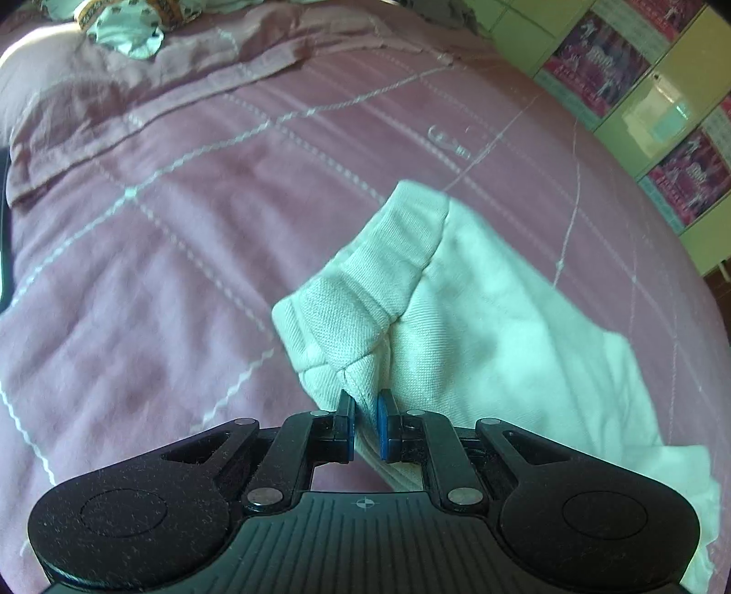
The range from the camera to the spot at pixel (x=567, y=294) is 31.2 cm.
The spot at pixel (x=480, y=299) and the spot at pixel (x=418, y=309) sit about 5.5 cm from each other.
The spot at pixel (x=328, y=501) is at a depth of 6.2 cm.
